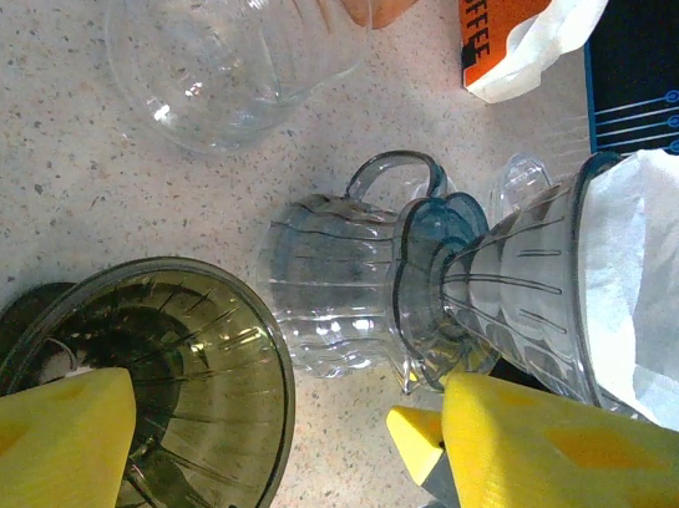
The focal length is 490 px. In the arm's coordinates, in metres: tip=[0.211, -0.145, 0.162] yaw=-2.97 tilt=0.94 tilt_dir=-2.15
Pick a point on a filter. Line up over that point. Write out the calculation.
Filter: at (642, 258)
Going straight down, the gripper lands at: (63, 343)
Offset right in the picture ≈ 0.108 m
Offset up in the picture ≈ 0.030 m
Picture right, in the arm's axes = (cos(yaw), sin(yaw)) = (cos(-2.97), sin(-2.97)) = (-0.985, -0.171)
Picture up, in the arm's axes = (-sin(yaw), cos(yaw)) = (0.171, -0.985)
Move = offset right × picture right + offset up × picture up = 0.108 × (-0.985, -0.171) + 0.030 × (0.171, -0.985) = (-0.101, -0.048) m
New position = tip + move = (0.211, -0.145) + (-0.101, -0.048) = (0.110, -0.193) m
Length of the move = √((-0.101)² + (-0.048)²) = 0.112 m
Lined up before moving (within 0.02 m)? 0.112 ≥ 0.02, so no
